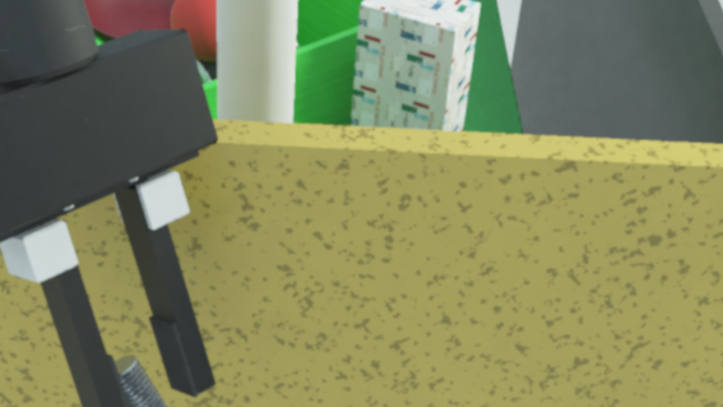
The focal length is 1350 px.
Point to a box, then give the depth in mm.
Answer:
(413,59), 1263 mm

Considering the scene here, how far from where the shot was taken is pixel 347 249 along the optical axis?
2.263ft

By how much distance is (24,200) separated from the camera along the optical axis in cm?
56.6

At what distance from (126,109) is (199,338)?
119 mm

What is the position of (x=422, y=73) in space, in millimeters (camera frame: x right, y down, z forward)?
(57, -122, 1268)

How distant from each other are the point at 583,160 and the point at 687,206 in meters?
0.062

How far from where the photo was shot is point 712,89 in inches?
48.55

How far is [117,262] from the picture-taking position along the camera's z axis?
692mm

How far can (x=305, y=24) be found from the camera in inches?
59.02

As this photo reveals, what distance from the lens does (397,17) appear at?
1.246 m

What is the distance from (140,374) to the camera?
62.7cm

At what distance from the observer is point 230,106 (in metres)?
0.967

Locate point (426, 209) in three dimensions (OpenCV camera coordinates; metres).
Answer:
(0.033, 0.003, 0.675)

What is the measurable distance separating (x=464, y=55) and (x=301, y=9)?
280mm
